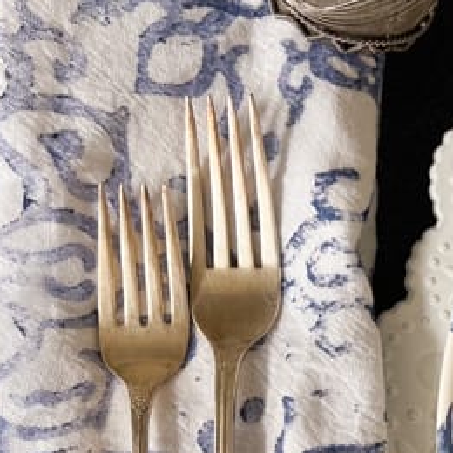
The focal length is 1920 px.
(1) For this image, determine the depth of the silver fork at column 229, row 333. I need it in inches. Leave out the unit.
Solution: 20
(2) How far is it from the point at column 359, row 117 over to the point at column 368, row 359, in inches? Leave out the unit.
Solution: 3
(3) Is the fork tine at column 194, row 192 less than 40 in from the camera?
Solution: yep
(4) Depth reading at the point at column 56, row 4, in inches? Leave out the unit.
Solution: 20
